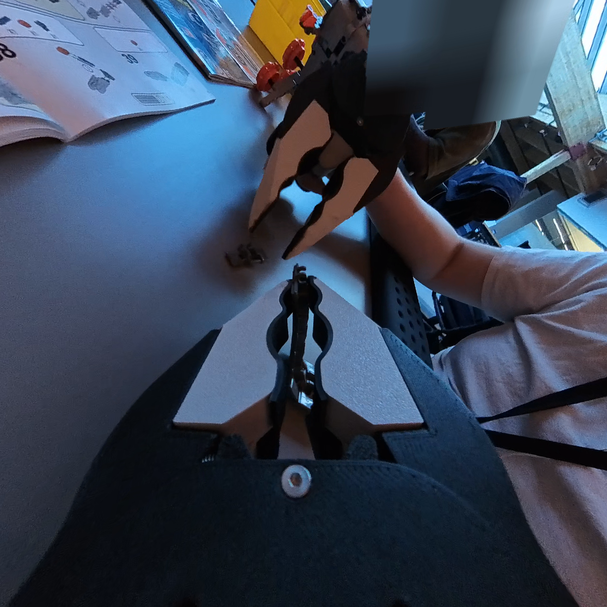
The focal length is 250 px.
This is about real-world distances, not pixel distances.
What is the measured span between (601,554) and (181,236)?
38.9 cm

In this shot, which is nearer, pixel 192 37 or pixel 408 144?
pixel 192 37

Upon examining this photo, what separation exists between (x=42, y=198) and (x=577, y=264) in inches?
19.88

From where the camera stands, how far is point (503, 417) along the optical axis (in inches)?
10.79

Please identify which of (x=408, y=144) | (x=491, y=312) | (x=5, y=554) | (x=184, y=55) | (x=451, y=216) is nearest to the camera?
(x=5, y=554)

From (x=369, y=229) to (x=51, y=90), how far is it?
0.392 meters

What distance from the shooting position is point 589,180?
15.963ft

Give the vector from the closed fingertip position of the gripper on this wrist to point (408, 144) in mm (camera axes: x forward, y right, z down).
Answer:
(877, 425, -628)

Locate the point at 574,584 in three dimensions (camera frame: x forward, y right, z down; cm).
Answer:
(20.0, 21.3, 22.1)

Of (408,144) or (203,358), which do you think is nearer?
(203,358)

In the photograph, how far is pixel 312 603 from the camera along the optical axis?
37 mm

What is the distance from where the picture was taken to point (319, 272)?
260mm

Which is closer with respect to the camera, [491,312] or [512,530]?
[512,530]

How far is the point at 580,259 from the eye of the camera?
1.052ft

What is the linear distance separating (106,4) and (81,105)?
0.149 metres

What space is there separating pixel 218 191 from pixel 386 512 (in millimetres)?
221

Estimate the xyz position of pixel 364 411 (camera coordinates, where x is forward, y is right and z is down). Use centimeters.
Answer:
(6.7, 1.6, 2.8)

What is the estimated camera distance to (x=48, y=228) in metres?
0.113

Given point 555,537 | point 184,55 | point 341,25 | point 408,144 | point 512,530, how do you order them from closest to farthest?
point 512,530
point 555,537
point 184,55
point 341,25
point 408,144

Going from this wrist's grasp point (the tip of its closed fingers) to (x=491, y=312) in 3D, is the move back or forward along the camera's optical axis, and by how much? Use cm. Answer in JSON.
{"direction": "forward", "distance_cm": 23.1}

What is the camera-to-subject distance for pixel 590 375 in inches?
10.41

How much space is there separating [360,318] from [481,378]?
316 mm

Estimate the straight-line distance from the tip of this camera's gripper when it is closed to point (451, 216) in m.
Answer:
1.358

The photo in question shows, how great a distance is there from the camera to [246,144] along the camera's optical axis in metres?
0.271

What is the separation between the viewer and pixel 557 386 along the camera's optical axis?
0.886 feet

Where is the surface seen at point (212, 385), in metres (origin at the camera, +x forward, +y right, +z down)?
(0.074, -0.026, 0.024)

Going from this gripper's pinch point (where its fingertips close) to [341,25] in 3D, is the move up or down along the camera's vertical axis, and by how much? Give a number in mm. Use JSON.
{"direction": "up", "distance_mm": 297}
